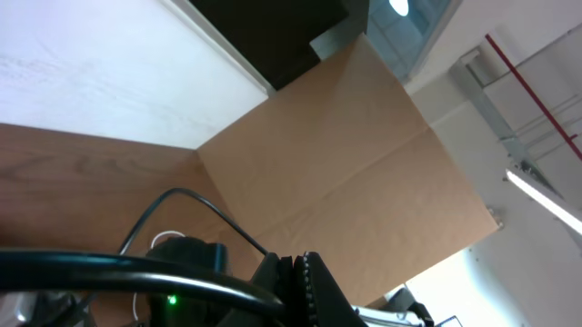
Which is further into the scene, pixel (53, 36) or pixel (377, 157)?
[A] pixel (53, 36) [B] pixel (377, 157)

[B]

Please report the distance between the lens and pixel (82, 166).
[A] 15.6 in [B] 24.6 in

[B]

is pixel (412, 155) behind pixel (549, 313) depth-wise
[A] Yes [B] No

[B]

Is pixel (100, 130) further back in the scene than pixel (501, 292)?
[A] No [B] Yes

[A]

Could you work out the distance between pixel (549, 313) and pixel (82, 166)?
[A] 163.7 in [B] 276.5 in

[A]

